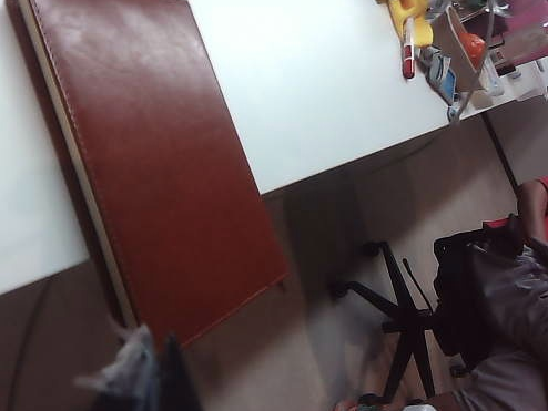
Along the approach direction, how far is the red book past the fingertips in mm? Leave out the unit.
193
